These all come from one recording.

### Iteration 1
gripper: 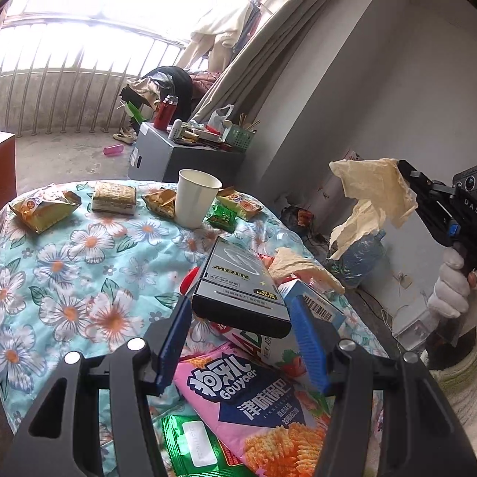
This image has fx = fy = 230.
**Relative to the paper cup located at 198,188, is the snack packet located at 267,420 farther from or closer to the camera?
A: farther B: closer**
B: closer

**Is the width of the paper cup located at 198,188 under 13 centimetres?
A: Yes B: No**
A: Yes

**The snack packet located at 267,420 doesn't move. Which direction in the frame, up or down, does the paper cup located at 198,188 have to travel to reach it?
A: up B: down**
B: down


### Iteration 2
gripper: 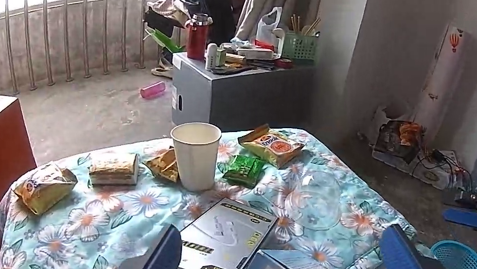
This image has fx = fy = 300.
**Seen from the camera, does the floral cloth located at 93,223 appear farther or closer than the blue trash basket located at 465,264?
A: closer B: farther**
A: closer

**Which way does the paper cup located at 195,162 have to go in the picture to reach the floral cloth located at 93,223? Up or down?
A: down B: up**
A: down

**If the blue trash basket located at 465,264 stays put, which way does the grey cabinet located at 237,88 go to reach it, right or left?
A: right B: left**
A: right

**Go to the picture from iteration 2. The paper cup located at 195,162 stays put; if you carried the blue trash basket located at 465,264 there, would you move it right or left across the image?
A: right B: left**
B: left

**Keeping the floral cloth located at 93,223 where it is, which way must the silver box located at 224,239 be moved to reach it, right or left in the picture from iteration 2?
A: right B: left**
B: left

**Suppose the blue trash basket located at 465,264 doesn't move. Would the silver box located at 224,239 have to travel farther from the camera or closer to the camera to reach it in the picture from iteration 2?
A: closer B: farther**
B: farther

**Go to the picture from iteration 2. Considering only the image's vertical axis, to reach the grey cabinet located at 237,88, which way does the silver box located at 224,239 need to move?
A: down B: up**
B: up

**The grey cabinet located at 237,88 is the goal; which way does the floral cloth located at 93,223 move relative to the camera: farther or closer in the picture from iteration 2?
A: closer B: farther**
B: farther

